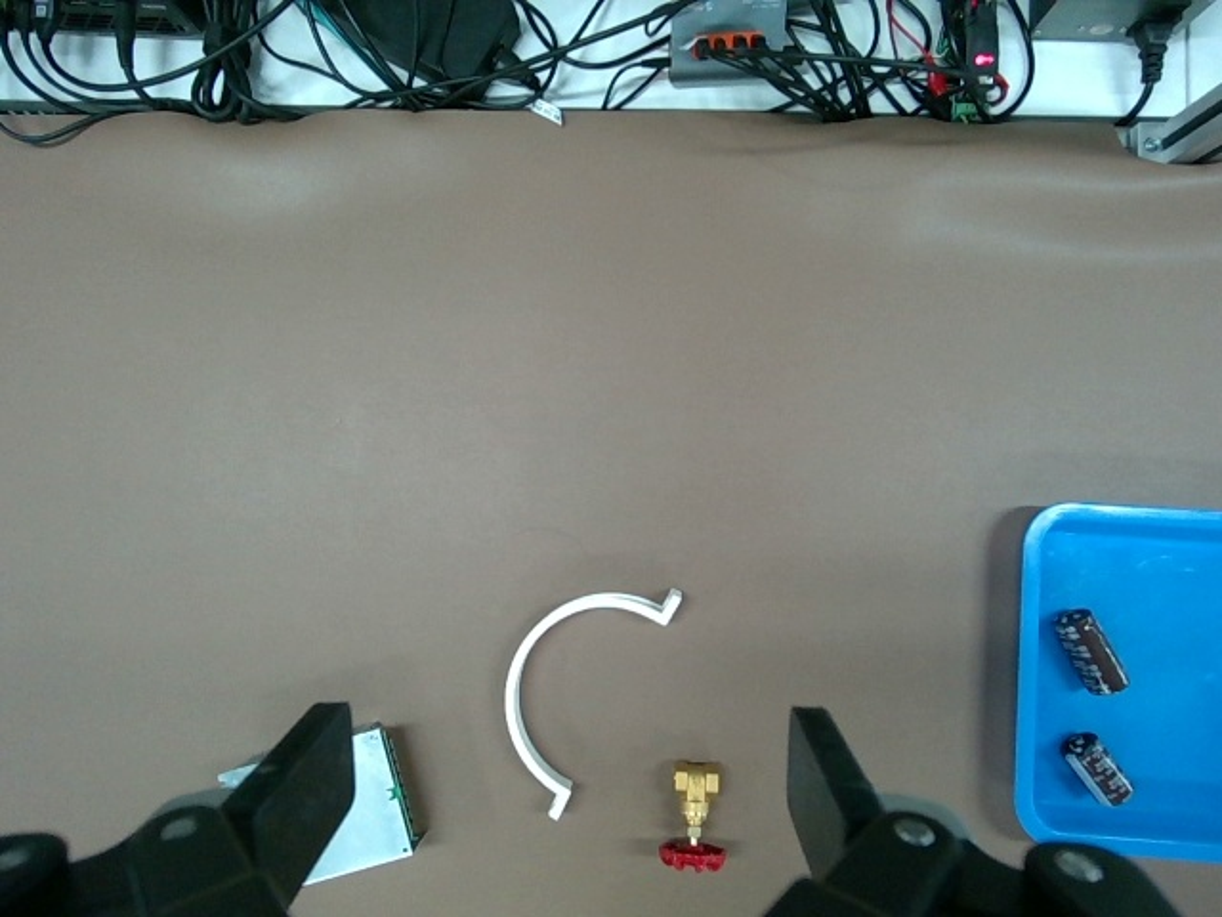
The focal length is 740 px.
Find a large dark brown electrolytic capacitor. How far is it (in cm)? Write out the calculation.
Pixel: (1096, 663)
Opposite edges: (1069, 612), (1111, 692)
Size in pixels = sqrt((1111 - 1069)^2 + (692 - 612)^2) = 90 px
True size ≈ 6.5 cm
Depth = focal length * true size / size in pixels = 740 * 6.5 / 90 = 53.4 cm
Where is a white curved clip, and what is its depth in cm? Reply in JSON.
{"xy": [604, 600], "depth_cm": 57.7}
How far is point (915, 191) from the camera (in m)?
0.618
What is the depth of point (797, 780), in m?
0.141
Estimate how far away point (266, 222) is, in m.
0.626
